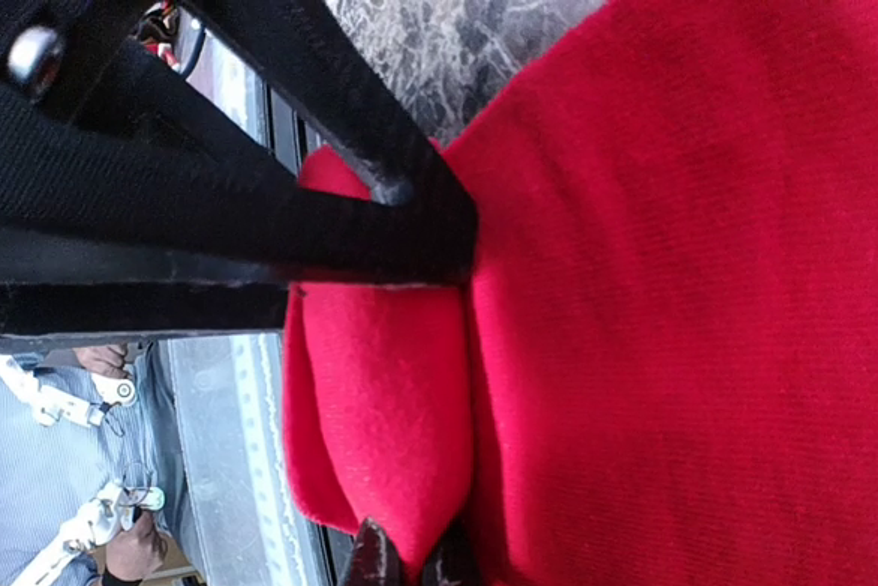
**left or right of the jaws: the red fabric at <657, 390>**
right

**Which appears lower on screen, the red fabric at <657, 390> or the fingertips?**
the fingertips

